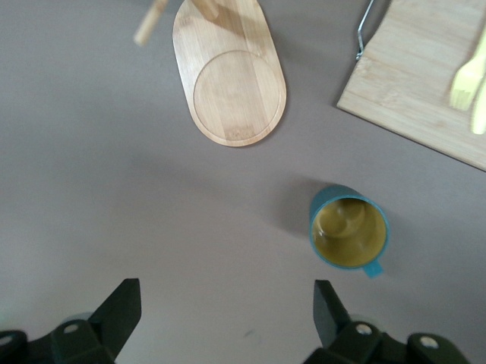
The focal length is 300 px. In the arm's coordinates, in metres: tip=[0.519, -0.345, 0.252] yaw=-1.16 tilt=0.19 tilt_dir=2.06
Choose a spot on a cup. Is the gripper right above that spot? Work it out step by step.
Cup: at (350, 227)
Spot straight below the gripper: (273, 209)
Error right in the image ≈ 0.106 m
Error up in the image ≈ -0.020 m
Image right, in the arm's axes = (cos(yaw), sin(yaw)) = (cos(-1.16), sin(-1.16)) = (0.399, -0.917)
Image up, in the arm's axes = (-sin(yaw), cos(yaw)) = (0.917, 0.399)
Move = error right * image right + error up * image up = 0.106 * (0.399, -0.917) + (-0.020) * (0.917, 0.399) = (0.024, -0.105) m
Target = tip + move = (0.519, -0.345) + (0.024, -0.105) = (0.543, -0.450) m
Length of the move = sqrt(0.024^2 + (-0.105)^2) = 0.108 m
Lined up (within 0.02 m)? 0.108 >= 0.02, so no
